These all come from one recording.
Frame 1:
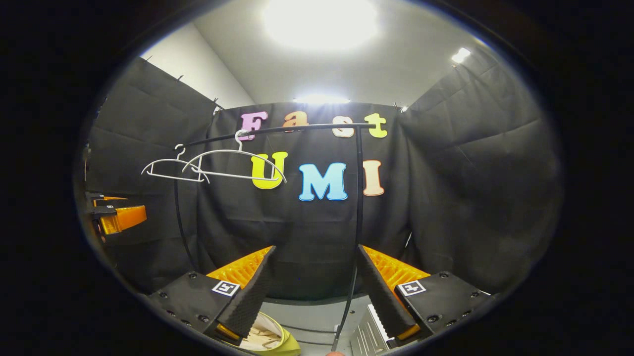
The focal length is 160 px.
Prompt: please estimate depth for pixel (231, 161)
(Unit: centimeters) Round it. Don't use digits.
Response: one hundred seventeen centimetres

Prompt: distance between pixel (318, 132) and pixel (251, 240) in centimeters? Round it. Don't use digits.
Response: one hundred nine centimetres

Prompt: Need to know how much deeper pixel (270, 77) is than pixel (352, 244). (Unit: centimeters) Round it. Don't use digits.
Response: one hundred fourteen centimetres

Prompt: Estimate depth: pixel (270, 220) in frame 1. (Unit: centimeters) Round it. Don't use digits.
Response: one hundred eight centimetres

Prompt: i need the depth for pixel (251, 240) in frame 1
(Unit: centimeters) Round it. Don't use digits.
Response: one hundred three centimetres

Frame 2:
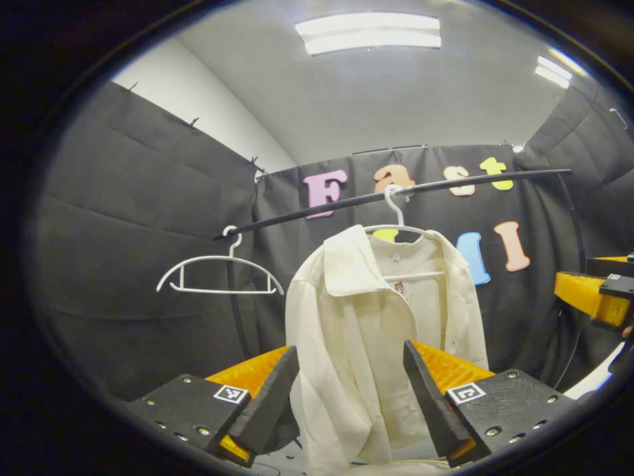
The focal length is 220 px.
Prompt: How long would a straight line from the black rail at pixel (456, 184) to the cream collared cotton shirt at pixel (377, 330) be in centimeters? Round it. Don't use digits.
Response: thirty-seven centimetres

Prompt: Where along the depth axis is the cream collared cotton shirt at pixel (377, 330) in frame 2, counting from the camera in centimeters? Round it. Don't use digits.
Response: thirty centimetres

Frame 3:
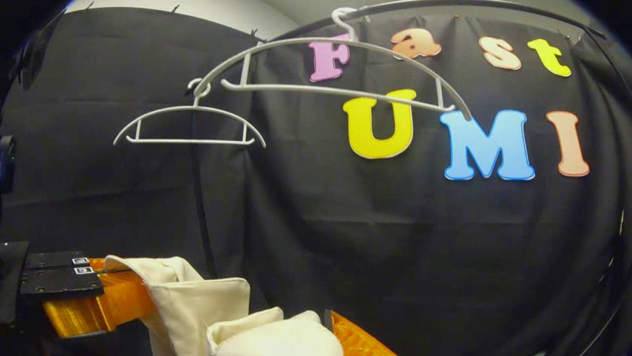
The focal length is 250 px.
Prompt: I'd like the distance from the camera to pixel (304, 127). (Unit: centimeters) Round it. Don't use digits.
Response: one hundred eight centimetres

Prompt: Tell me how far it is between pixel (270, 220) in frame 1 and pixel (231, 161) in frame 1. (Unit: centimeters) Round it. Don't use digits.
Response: sixty-four centimetres

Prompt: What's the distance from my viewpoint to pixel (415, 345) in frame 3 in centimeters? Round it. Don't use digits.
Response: seventy-three centimetres

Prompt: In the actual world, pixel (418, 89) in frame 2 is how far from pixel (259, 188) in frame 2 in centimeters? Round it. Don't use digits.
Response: two hundred twenty-three centimetres

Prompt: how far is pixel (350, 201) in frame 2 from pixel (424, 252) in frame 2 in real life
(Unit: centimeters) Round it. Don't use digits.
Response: twenty centimetres

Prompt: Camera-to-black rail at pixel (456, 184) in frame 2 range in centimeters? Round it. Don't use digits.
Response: thirty-seven centimetres

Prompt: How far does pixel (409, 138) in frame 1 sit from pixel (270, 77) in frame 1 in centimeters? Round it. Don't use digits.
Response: two hundred sixty-six centimetres

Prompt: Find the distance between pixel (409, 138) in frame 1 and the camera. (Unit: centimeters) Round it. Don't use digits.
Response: one hundred six centimetres

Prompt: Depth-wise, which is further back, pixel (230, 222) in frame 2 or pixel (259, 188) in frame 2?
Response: pixel (259, 188) in frame 2

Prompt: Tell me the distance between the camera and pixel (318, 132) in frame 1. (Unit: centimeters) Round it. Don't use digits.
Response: one hundred twenty-three centimetres

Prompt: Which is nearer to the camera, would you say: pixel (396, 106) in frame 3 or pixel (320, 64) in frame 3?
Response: pixel (396, 106) in frame 3

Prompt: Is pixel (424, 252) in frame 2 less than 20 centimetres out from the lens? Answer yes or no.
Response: no

